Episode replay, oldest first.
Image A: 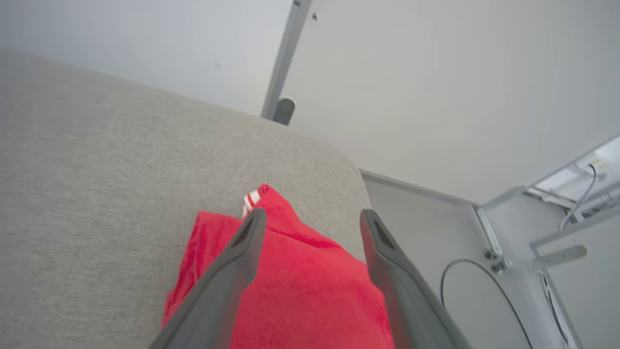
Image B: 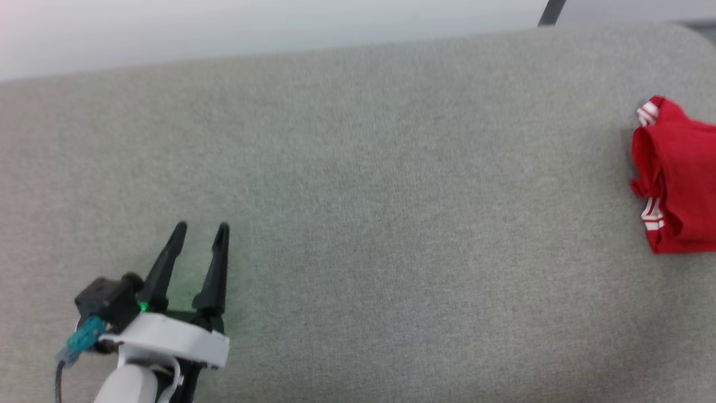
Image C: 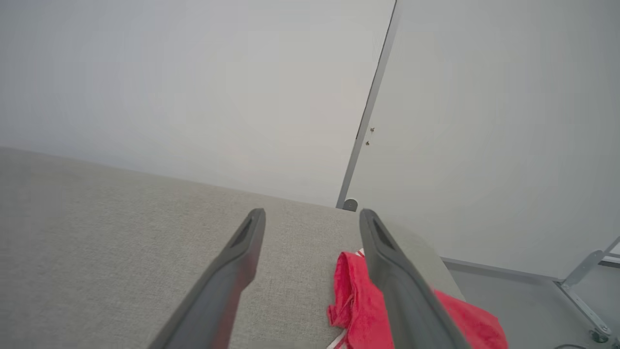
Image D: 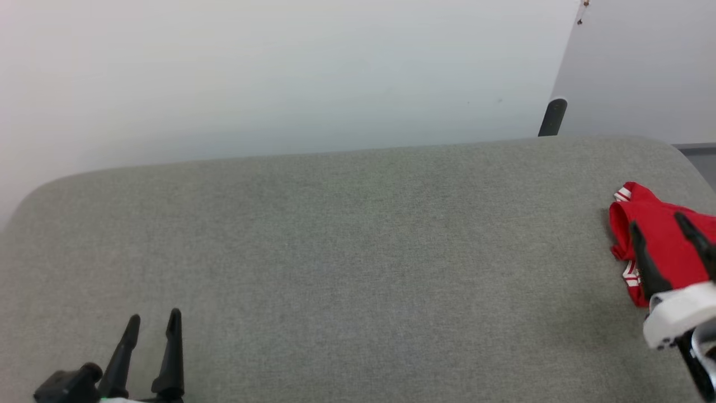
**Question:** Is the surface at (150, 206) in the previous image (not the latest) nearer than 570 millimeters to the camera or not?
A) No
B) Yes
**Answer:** B

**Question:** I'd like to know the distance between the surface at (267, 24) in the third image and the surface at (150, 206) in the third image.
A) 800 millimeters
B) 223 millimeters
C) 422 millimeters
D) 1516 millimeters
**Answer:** C

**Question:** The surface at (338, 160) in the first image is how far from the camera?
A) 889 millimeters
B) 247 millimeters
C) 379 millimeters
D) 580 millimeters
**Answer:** C

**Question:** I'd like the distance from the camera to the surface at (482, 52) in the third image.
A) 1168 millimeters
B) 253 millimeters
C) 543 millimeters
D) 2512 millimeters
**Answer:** C

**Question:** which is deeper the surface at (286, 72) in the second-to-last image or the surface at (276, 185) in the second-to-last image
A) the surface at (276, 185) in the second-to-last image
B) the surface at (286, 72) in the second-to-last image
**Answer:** A

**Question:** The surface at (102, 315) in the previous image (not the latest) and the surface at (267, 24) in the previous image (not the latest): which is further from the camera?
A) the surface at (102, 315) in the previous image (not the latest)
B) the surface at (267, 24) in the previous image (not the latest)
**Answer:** B

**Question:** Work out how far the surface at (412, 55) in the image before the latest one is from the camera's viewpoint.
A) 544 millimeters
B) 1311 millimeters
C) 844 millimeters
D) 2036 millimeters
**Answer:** A

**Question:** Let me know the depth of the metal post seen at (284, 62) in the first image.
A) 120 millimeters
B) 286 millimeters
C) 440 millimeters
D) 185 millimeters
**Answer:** C

